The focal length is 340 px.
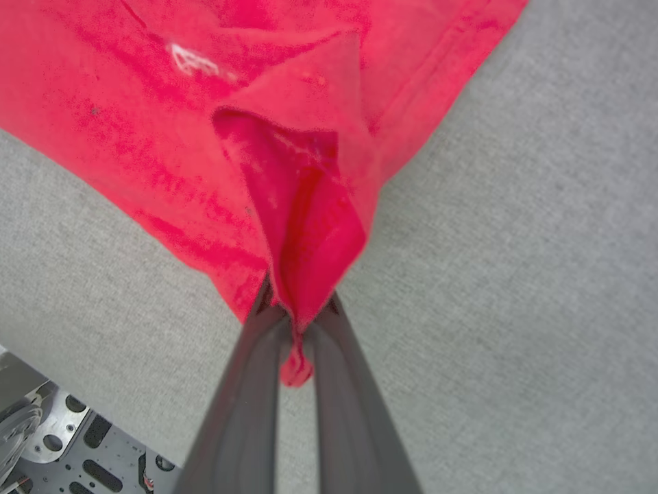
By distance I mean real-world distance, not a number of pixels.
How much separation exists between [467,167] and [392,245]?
0.04 m

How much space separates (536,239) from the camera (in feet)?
0.47

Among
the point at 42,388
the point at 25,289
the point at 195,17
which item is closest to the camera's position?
the point at 195,17

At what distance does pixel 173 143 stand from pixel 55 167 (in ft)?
0.19

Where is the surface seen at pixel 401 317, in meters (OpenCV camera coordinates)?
(0.030, 0.030, 0.147)

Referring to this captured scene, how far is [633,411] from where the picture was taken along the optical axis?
0.511ft

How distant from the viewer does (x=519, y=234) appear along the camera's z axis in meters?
0.14

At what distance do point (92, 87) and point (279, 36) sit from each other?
0.08 metres

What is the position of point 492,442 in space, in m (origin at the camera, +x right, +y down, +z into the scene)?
(0.074, 0.089, 0.159)

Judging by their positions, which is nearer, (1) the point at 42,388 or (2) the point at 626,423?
(2) the point at 626,423

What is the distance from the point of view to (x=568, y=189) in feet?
0.46

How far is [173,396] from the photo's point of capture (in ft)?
0.52

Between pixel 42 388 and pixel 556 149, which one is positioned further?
pixel 42 388

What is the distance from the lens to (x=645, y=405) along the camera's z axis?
155 millimetres

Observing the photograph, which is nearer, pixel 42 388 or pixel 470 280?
pixel 470 280

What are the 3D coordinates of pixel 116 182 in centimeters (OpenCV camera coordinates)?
(-9.1, -2.8, 13.4)

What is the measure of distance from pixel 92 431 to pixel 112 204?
0.41 m

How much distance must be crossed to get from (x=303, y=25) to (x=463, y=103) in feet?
0.22

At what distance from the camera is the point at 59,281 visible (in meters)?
0.15

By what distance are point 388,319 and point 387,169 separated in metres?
0.06

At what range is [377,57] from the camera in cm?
12.5

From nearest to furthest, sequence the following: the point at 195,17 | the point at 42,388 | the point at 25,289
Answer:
the point at 195,17
the point at 25,289
the point at 42,388

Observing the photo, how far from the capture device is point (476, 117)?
0.14 meters
